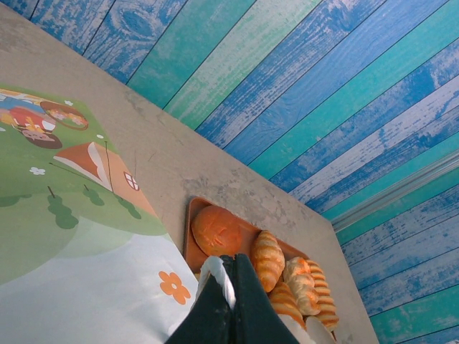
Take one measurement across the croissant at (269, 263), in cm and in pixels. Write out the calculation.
Real size ≈ 8.7 cm
Opposite edges: (257, 238), (277, 280)
Size in pixels = √((277 - 257)² + (280 - 238)²) = 47 px
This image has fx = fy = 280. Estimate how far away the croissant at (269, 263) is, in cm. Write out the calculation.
Depth = focal length · real size / size in pixels = 280 · 8.7 / 47 = 51.8 cm
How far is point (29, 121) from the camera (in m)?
0.222
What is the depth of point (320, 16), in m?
0.551
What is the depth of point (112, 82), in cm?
54.9
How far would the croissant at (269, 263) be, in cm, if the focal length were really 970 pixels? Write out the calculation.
Depth = focal length · real size / size in pixels = 970 · 8.7 / 47 = 179.6 cm
